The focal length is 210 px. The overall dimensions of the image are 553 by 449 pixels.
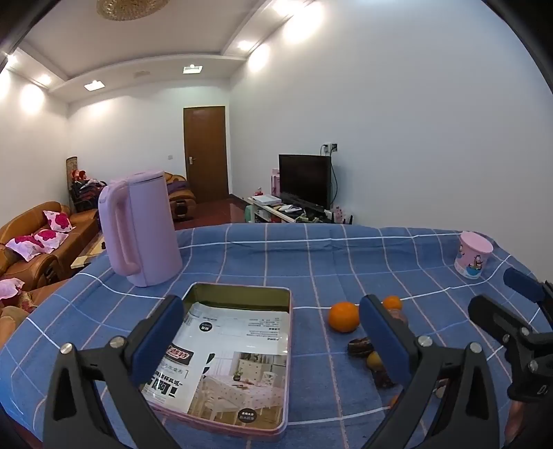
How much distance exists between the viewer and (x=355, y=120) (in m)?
1.335

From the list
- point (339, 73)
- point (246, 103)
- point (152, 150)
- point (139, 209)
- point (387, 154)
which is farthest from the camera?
point (152, 150)

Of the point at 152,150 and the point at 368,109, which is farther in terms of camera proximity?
the point at 152,150

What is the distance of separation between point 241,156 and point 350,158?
2.570 m

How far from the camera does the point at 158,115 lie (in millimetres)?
3188

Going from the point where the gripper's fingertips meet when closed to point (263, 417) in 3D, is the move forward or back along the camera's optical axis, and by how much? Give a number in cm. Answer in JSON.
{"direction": "forward", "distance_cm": 2.1}

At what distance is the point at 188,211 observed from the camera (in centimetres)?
310.3

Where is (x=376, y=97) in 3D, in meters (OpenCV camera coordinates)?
(0.737, -0.958, 1.094)

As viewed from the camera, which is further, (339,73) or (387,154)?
(339,73)

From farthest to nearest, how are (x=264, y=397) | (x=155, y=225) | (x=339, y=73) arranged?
(x=339, y=73) → (x=155, y=225) → (x=264, y=397)

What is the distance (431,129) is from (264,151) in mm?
2278

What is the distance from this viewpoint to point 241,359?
224mm

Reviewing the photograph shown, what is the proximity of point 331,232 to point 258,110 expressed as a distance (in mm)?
2900

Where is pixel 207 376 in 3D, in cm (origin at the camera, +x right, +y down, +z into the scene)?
(-7.2, 16.1, 19.7)

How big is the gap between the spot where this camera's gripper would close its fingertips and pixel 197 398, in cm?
16.3

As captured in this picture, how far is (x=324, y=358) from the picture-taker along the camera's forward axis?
0.221 metres

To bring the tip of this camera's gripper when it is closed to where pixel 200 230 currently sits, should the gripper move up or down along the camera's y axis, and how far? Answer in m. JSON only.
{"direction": "up", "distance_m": 0.048}

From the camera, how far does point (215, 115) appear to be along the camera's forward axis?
375.5 cm

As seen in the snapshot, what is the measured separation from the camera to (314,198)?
5.881 ft

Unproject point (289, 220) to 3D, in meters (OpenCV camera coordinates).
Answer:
(0.163, -0.132, 1.771)

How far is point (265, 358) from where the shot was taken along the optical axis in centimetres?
22.6

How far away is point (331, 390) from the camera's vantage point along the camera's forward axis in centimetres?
17.8

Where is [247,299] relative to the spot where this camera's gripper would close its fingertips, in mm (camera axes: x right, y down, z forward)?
(-33, 59, 172)

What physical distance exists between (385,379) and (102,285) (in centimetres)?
49.6

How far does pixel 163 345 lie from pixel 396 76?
1.607m

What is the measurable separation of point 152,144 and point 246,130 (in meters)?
1.868

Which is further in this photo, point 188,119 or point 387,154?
point 188,119
